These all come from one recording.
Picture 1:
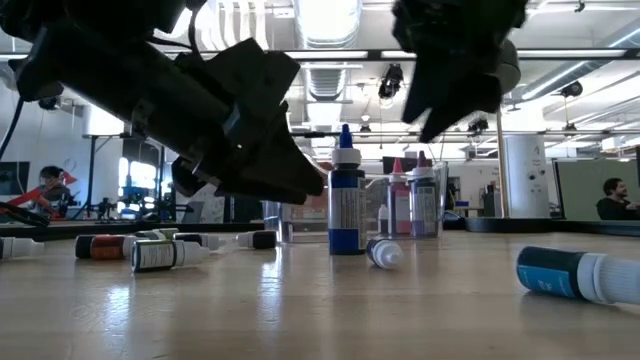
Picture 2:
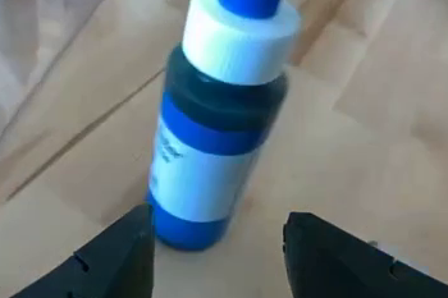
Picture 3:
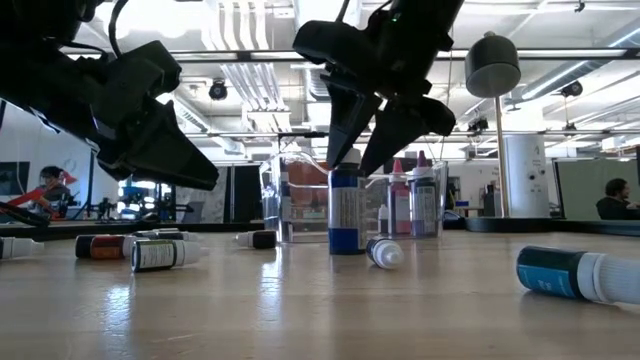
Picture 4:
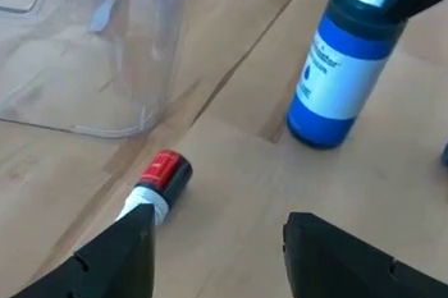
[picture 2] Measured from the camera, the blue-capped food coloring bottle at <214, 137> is 11.4 centimeters away.
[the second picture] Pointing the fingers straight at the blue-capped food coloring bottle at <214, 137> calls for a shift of 0.3 centimeters left and 2.0 centimeters up.
